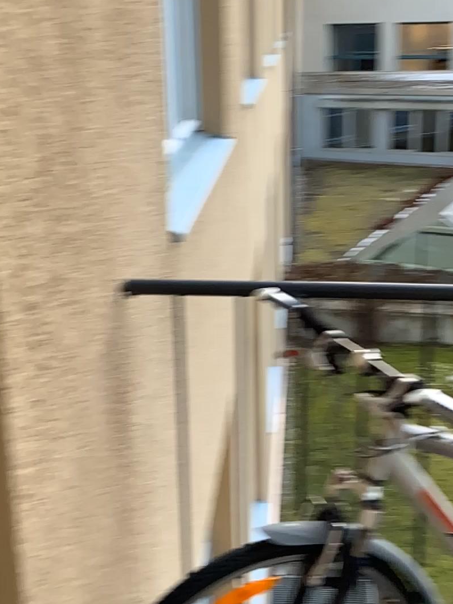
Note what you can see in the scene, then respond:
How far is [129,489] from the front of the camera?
6.37 ft

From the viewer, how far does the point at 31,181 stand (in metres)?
1.25

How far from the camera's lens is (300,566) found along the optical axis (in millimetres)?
1624

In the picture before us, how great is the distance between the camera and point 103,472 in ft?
5.56

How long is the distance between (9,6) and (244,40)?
134 inches

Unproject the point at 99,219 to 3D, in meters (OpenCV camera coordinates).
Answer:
(-0.23, -0.15, 1.64)

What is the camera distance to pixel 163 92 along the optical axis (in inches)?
143

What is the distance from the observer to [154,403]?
223cm

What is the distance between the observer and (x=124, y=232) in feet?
6.14

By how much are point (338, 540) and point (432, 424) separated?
287 millimetres

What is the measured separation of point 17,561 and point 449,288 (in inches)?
39.7

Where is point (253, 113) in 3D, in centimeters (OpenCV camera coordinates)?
(13, -94, 448)

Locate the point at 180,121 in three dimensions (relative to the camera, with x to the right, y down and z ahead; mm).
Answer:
(-195, -762, 3802)

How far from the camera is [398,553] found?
5.68ft

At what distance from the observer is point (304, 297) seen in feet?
6.05
